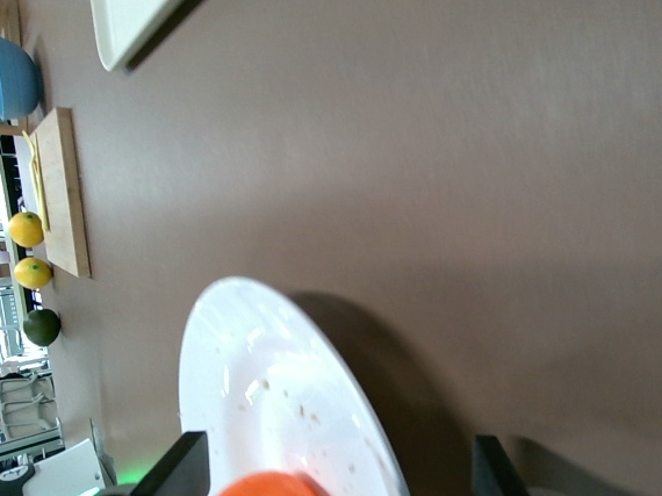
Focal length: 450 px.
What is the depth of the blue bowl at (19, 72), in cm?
74.8
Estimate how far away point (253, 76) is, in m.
0.254
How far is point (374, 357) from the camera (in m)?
0.207
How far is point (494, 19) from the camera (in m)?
0.142
